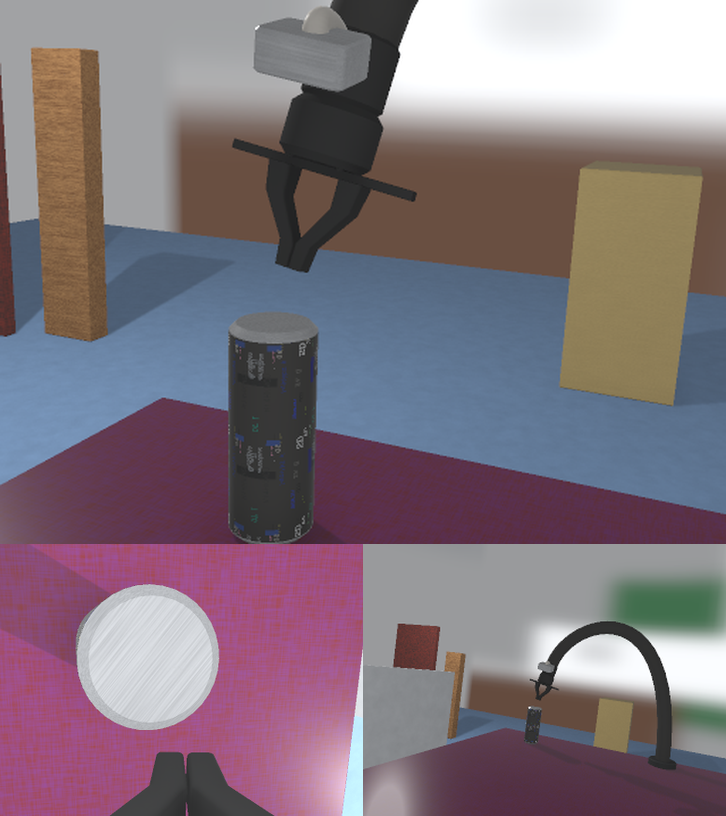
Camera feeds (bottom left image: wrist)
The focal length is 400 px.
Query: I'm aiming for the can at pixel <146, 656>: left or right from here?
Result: Left
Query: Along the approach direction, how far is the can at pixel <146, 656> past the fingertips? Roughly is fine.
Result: About 3 cm
